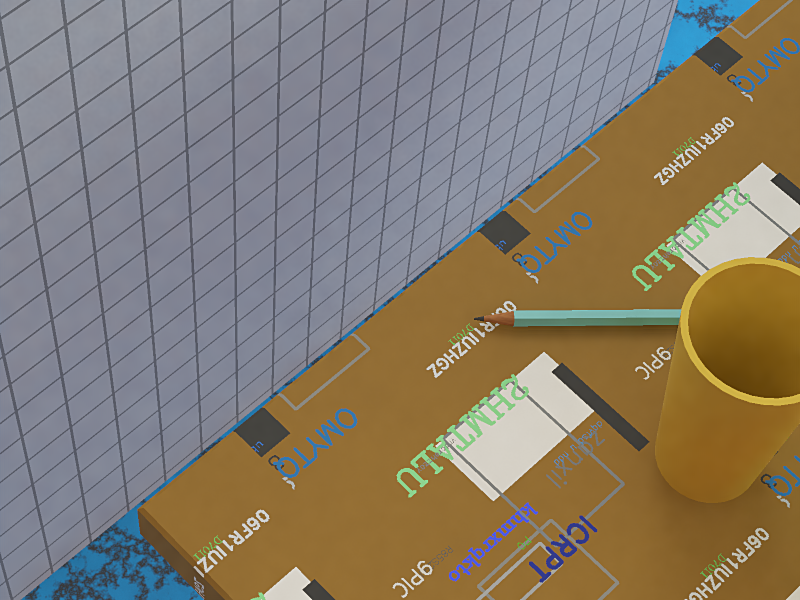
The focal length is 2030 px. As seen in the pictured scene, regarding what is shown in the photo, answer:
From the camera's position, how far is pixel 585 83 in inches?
72.30

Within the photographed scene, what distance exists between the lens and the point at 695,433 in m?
0.818

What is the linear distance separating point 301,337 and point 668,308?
2.785 feet

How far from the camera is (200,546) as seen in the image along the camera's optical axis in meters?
0.849

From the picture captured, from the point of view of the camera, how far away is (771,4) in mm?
1011

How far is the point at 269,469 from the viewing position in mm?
868

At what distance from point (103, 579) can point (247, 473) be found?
0.858 meters

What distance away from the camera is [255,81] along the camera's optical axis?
135.3 cm

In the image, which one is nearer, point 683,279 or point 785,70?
point 683,279

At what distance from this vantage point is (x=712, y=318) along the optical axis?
0.829 m

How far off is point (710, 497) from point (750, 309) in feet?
0.297

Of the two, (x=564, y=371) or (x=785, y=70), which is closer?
(x=564, y=371)

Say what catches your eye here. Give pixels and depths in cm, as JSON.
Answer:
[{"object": "pencil", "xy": [585, 317], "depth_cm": 90.7}]

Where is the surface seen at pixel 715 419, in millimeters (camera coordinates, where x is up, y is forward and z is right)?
(-47, 796, 124)

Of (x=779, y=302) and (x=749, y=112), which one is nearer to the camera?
(x=779, y=302)

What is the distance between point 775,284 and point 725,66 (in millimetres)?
210

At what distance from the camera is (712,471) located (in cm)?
84.0

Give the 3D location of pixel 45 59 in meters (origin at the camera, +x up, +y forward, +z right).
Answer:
(0.136, 1.144, -0.200)
